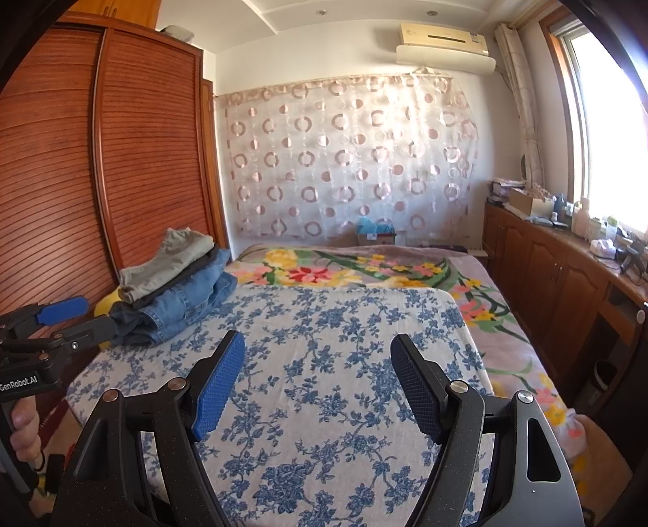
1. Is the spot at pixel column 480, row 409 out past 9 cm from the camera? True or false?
False
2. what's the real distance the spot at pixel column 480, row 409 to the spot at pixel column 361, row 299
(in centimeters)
43.5
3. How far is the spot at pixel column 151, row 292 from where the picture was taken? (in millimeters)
365
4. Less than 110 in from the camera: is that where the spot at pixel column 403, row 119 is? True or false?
True
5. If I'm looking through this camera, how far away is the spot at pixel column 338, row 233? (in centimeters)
220.0
